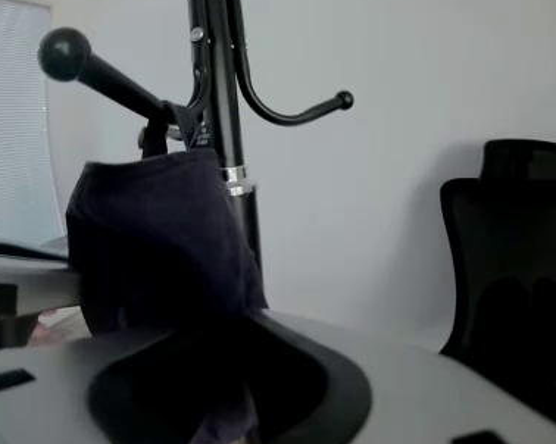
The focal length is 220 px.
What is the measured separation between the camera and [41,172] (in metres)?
0.93

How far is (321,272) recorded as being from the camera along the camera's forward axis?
89.6 cm

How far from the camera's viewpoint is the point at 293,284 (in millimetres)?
963

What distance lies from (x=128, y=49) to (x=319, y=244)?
4.738 feet

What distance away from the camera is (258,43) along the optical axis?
2.242 ft

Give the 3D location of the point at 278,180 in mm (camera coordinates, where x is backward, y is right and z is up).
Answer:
(-840, 5, 159)

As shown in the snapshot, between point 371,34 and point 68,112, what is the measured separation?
1805 millimetres

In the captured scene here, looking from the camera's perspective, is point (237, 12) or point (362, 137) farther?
point (362, 137)

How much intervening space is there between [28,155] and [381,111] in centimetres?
191.8

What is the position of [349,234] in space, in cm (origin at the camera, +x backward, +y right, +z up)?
(-81.3, 25.8, -4.7)

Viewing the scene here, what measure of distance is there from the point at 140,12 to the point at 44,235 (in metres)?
1.57

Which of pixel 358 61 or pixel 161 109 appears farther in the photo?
pixel 358 61

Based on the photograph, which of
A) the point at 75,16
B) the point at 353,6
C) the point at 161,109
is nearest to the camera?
the point at 161,109

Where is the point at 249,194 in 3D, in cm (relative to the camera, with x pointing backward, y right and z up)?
(-18.5, -2.4, 2.3)

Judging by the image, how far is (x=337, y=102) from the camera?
21.4cm

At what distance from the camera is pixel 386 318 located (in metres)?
0.86

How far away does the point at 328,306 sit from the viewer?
0.93 metres

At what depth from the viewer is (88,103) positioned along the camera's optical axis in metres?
1.01

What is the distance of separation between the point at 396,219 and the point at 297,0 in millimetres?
844

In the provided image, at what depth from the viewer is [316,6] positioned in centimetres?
57.9

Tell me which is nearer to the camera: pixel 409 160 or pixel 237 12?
pixel 237 12

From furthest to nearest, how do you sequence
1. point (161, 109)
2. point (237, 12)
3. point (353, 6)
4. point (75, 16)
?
point (75, 16)
point (353, 6)
point (237, 12)
point (161, 109)

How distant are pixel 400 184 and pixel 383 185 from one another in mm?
57
